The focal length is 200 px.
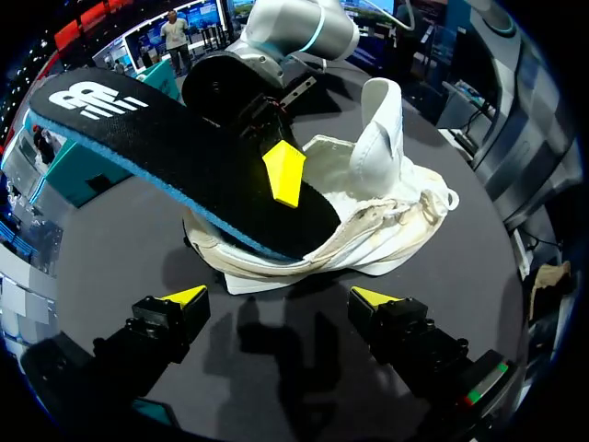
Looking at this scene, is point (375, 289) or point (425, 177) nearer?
point (425, 177)

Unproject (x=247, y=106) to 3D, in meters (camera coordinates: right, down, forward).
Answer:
(-0.038, -0.104, 0.153)

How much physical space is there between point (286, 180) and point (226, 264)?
0.07 meters

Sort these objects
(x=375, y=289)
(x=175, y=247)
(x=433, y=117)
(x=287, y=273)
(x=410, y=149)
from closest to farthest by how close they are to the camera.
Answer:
(x=287, y=273), (x=375, y=289), (x=175, y=247), (x=410, y=149), (x=433, y=117)

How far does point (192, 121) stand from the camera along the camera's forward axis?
0.289 ft

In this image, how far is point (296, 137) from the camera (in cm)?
29.7

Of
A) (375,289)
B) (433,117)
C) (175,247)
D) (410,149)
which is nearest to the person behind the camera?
(375,289)

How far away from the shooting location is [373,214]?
126mm

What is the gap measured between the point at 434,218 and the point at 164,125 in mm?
225

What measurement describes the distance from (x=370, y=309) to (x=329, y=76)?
0.58 m

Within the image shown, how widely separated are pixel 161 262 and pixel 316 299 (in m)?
0.19

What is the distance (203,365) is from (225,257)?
142 millimetres

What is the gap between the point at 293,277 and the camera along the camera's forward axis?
170 mm

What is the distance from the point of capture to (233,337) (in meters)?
0.17

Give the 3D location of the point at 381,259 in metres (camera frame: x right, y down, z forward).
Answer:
(0.084, 0.035, 0.160)

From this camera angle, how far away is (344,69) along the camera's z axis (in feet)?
1.56

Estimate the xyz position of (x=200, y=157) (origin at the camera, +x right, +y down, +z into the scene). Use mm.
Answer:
(-43, -31, 85)

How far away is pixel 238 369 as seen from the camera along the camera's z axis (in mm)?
150

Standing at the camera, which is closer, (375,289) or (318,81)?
(375,289)

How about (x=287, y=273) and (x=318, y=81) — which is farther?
(x=318, y=81)

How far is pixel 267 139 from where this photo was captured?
0.437 ft

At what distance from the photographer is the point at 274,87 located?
0.481 ft

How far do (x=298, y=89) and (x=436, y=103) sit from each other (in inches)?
96.03
